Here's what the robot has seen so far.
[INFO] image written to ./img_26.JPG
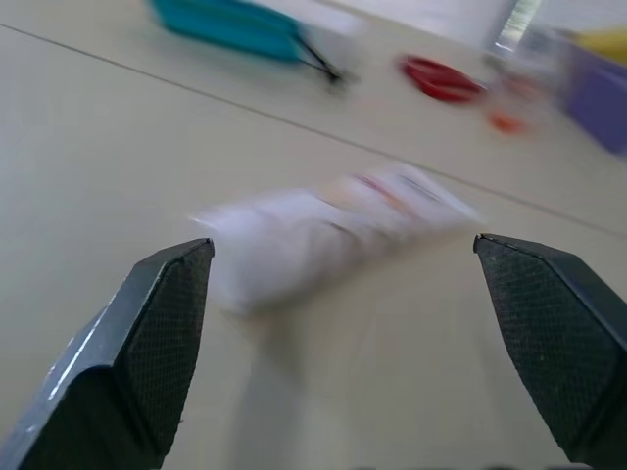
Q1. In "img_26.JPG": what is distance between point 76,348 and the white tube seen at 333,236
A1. 5.0 inches

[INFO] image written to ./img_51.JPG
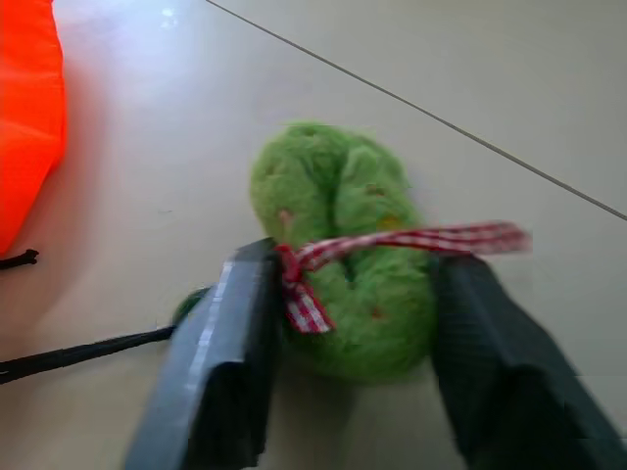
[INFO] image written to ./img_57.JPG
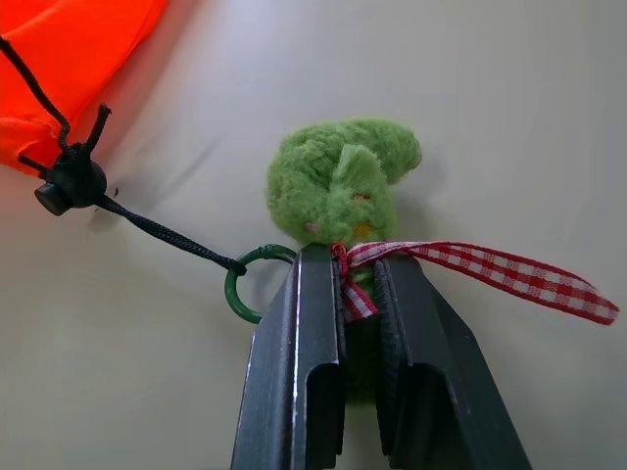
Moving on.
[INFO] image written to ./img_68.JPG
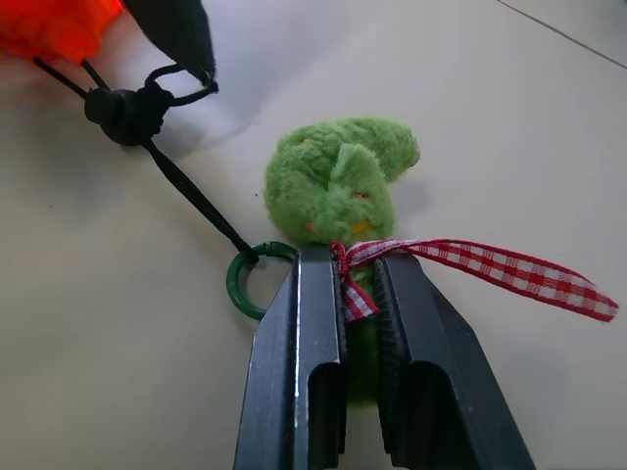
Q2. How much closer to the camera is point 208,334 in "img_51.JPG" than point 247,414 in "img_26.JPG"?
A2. 2.3 inches

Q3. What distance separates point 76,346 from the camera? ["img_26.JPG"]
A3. 2.3 inches

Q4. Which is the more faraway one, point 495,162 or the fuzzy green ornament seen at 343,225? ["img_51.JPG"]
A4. point 495,162

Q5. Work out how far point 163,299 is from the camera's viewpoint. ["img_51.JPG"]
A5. 4.3 inches

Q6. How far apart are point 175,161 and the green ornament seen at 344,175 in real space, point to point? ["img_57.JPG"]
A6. 3.3 inches

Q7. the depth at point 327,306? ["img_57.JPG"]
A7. 2.6 inches

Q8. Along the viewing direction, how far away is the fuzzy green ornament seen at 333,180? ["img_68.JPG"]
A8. 4.2 inches

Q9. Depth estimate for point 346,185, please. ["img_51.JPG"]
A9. 4.1 inches

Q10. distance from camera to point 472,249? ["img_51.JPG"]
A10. 3.4 inches

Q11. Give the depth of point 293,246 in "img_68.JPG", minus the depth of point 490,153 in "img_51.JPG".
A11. -0.9 inches

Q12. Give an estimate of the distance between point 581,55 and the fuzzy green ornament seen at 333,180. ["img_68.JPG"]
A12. 8.7 inches

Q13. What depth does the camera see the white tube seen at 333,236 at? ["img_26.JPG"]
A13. 6.8 inches

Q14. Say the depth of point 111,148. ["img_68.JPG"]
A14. 5.5 inches

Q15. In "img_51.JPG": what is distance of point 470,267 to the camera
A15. 3.0 inches

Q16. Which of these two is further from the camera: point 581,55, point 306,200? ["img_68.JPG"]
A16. point 581,55

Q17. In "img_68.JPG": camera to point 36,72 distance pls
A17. 6.2 inches

